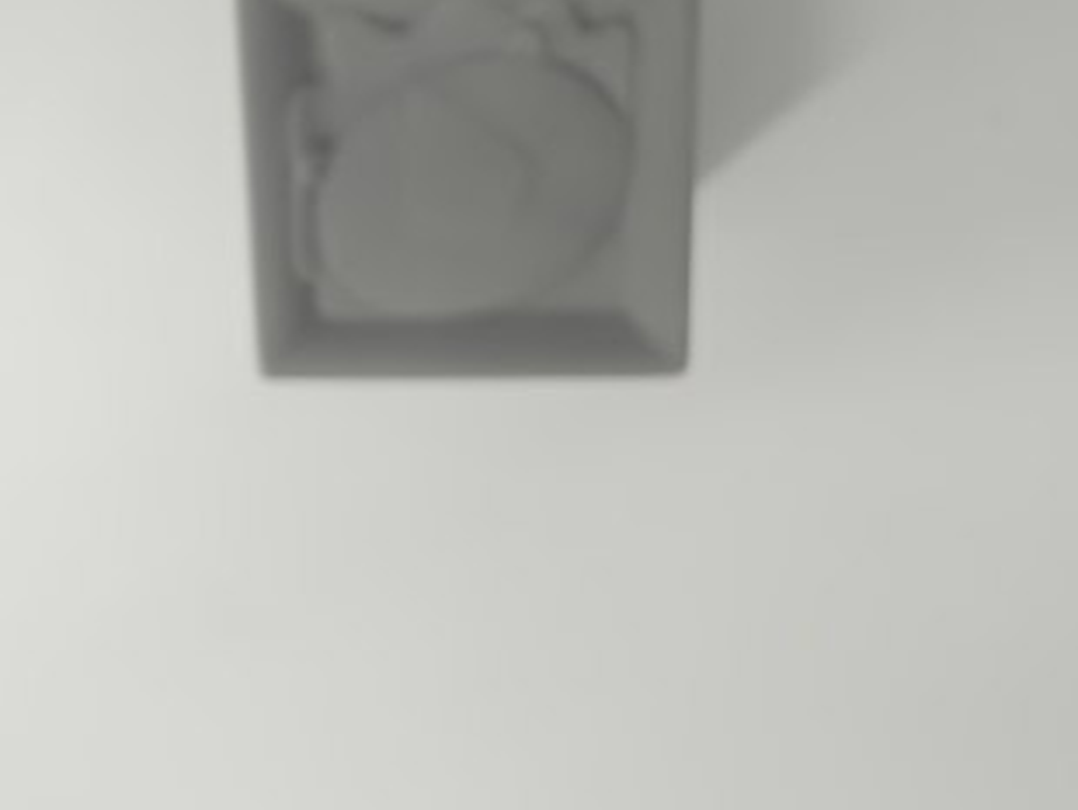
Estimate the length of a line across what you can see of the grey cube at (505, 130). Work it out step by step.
Physical size: about 5.3 cm
Endpoints: (248, 130), (693, 130)
Apparent size = 693 - 248 = 445 px
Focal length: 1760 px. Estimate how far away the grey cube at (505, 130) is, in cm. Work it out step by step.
Distance from the camera = focal length * physical size / apparent size = 1760 * 5.3 / 445 = 21.0 cm
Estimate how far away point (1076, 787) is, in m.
0.294
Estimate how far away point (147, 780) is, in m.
0.297
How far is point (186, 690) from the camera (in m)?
0.292
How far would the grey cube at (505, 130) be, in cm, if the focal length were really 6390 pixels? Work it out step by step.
Distance from the camera = focal length * physical size / apparent size = 6390 * 5.3 / 445 = 76.1 cm
